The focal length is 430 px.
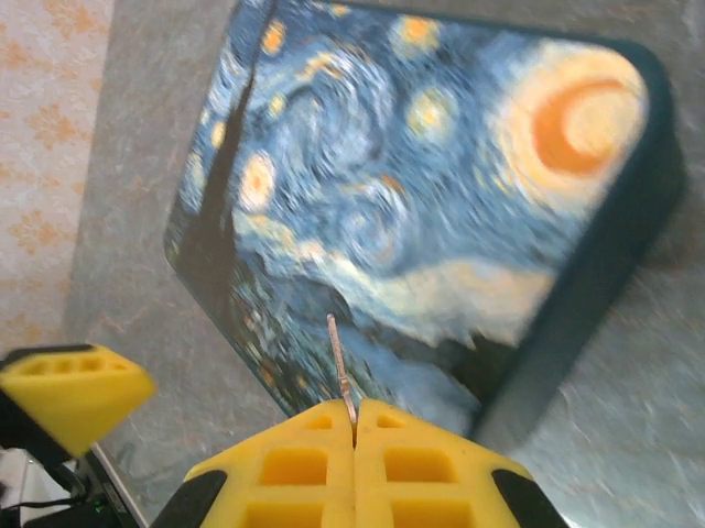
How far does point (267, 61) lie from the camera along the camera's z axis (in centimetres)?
16.4

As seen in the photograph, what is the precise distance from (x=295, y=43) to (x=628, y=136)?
0.379 feet

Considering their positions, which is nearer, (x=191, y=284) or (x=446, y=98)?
(x=446, y=98)

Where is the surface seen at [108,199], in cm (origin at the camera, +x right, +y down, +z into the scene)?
(-28.1, -6.9, 48.3)

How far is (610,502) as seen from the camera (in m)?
0.142

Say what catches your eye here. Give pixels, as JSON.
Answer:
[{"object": "key", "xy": [339, 359]}]

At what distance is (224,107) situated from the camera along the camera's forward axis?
18.2cm

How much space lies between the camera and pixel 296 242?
0.144 m

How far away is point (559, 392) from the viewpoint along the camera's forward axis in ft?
0.508

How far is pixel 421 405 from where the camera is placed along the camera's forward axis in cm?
10.7

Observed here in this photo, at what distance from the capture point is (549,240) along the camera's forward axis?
90 millimetres

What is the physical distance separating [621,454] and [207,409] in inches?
10.38

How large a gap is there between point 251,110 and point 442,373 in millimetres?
124

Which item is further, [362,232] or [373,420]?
[362,232]

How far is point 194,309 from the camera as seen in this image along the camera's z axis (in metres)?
0.335

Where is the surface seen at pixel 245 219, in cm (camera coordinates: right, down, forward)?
(-4.3, -1.6, 16.6)

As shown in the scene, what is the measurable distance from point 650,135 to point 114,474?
0.506 meters

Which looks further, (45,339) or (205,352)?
(45,339)
